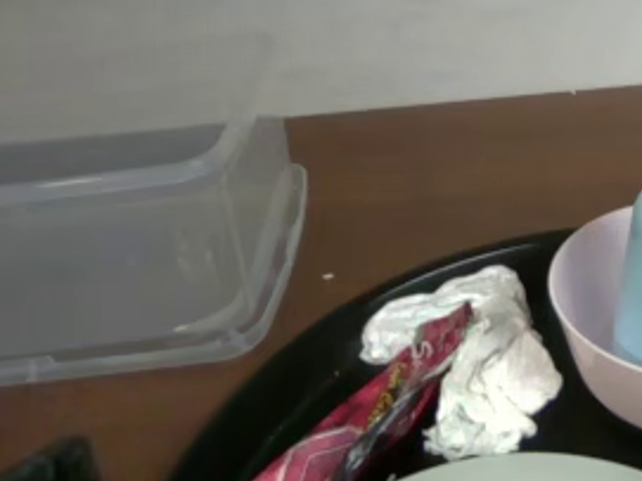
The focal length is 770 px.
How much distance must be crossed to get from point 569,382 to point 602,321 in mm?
34

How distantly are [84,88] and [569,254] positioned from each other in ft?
1.565

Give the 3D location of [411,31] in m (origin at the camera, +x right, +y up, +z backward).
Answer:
(0.070, 0.162, -0.590)

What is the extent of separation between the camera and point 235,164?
1.221ft

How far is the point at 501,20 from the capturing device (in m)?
0.570

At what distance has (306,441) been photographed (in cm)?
32.3

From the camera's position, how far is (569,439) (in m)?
0.301

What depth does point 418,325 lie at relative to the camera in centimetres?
36.5

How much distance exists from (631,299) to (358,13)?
1.225 ft

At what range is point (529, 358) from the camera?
12.53 inches

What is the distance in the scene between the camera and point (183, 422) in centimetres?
36.7

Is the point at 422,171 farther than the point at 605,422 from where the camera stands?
Yes

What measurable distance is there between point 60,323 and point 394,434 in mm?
200

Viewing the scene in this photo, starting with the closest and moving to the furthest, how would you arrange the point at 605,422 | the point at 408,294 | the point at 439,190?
1. the point at 605,422
2. the point at 408,294
3. the point at 439,190

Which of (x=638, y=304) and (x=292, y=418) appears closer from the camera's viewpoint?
(x=638, y=304)

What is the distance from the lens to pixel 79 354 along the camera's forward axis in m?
0.421

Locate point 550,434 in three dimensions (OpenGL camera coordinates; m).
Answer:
(0.093, -0.080, -0.306)

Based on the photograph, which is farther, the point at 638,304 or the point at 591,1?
the point at 591,1

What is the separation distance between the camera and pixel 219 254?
0.410m

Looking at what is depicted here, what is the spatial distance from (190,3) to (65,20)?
0.333 ft

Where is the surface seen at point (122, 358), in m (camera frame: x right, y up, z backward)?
(-0.094, -0.058, -0.410)

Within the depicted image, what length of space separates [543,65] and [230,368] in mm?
349

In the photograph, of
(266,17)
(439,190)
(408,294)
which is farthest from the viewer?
(266,17)
